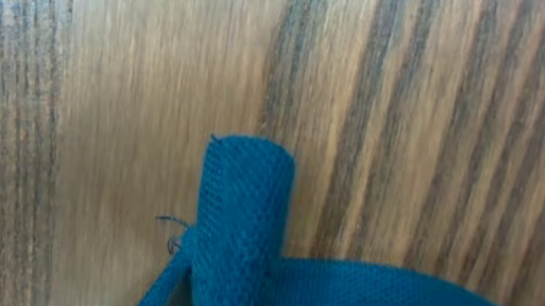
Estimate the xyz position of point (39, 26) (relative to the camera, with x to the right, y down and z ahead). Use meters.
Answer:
(-0.045, -0.024, 0.085)

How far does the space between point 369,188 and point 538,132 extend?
0.115 feet

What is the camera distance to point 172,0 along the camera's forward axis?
8.6 centimetres

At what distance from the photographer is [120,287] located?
0.10 metres

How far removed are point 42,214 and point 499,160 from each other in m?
0.09

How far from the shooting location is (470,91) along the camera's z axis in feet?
0.31

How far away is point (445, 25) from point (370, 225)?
0.04 meters

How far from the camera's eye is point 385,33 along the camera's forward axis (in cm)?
9.1

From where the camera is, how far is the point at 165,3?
0.283ft

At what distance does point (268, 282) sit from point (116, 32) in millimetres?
54

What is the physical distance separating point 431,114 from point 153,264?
64 millimetres

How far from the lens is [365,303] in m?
0.10

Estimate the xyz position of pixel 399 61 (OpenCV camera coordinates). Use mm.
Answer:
(24, -18, 93)

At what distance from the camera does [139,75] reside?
8.9 centimetres

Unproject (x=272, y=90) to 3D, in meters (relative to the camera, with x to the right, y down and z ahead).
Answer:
(0.000, -0.012, 0.092)

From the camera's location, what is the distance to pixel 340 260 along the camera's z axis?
0.330ft

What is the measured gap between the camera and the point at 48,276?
96 mm
